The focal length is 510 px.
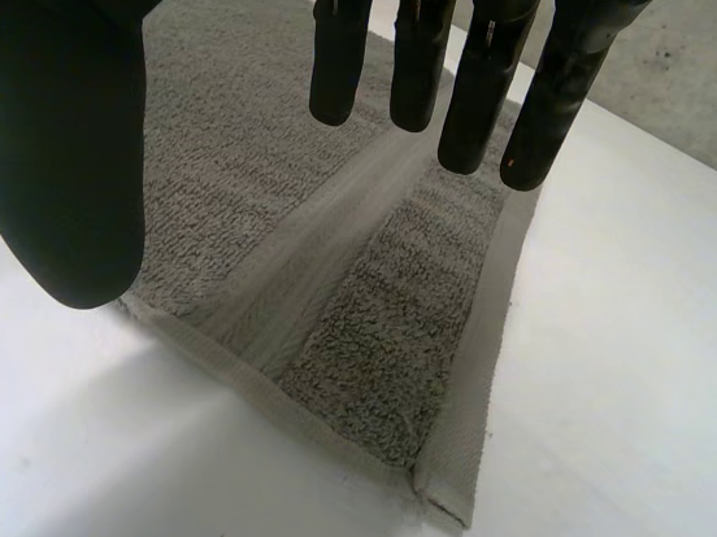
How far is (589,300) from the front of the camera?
10.42 inches

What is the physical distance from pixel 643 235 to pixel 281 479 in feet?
1.000

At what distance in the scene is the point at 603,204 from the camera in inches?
14.50

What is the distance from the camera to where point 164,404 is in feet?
0.508

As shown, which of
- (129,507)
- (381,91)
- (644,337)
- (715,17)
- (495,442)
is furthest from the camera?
(715,17)

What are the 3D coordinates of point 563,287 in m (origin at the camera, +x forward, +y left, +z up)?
(0.265, -0.104, -0.009)

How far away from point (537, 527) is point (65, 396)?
0.499ft

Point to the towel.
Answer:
(312, 244)

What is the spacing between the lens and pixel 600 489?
18.7 cm

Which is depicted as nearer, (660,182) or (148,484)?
(148,484)

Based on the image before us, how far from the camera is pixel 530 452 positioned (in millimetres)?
188

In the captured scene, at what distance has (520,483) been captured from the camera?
178mm

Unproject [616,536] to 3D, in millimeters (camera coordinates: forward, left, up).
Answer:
(177, -86, -90)

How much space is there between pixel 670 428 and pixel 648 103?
0.492 m

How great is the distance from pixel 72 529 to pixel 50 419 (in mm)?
31

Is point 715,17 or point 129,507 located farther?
point 715,17

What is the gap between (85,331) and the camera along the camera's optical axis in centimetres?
16.3

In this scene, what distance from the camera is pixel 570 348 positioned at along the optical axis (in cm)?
23.3
